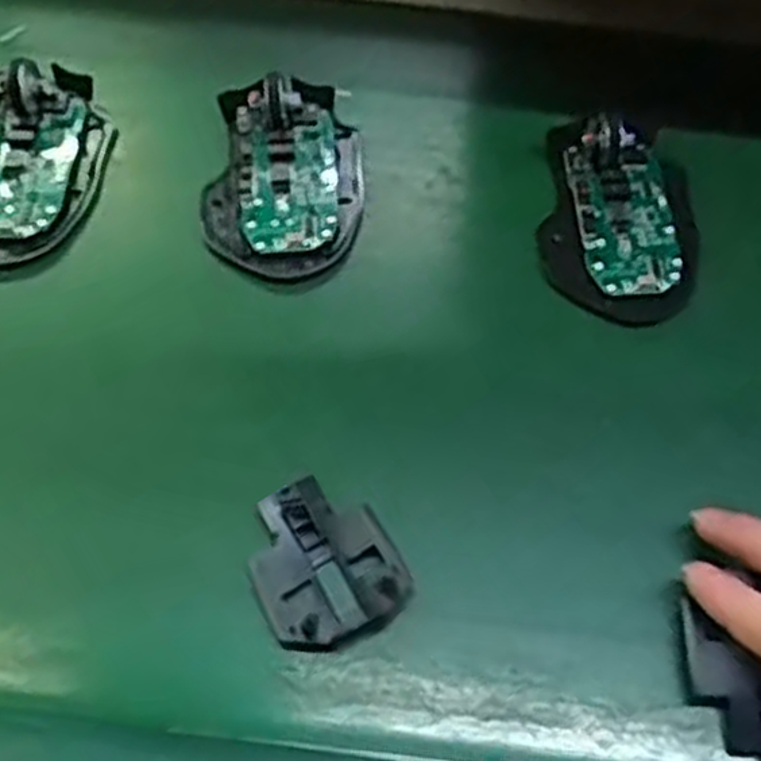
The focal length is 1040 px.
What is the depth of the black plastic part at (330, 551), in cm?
40.6
